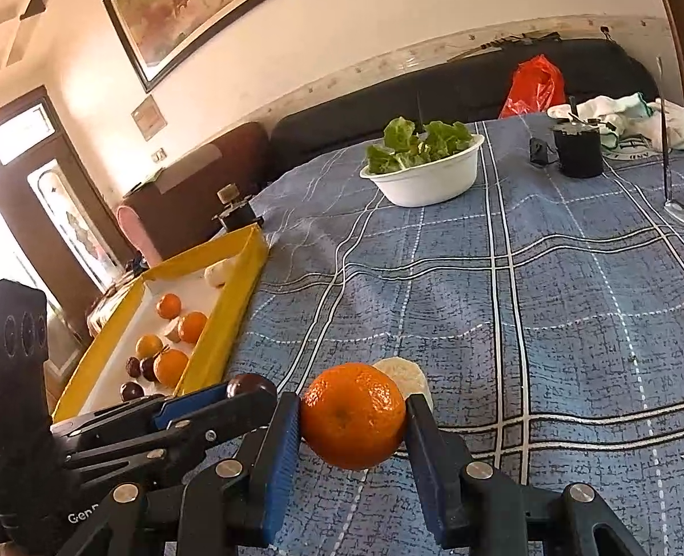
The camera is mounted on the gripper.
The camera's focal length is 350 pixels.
Relative to the camera, pixel 363,402 sits at a depth of 0.102 m.
Measured point to point, pixel 469,491 and pixel 63,333 are 3.382 m apart.
The depth at pixel 63,333 is 2.337 m.
From where the picture was taken, pixel 255,297 is about 0.369 m away.
Depth comparison of pixel 160,97 and pixel 469,491: the farther is pixel 160,97.
From the viewpoint of this photo, pixel 362,256 is 0.351 m away.
Judging by eye, pixel 142,290 is 0.499 m from the camera.
